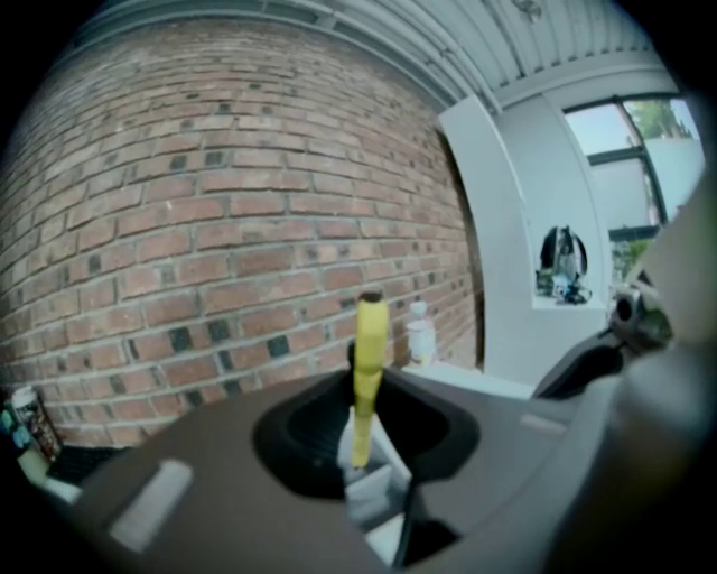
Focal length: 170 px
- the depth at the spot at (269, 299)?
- roughly 29.6cm
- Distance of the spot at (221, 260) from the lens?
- roughly 24.9cm
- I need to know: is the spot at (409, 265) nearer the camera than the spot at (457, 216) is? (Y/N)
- Y
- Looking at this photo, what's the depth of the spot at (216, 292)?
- roughly 24.5cm
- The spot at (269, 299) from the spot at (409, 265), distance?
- roughly 40.4cm
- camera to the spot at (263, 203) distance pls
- roughly 28.9cm
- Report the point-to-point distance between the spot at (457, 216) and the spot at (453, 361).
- roughly 69.8cm
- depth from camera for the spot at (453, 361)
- roughly 67.1cm
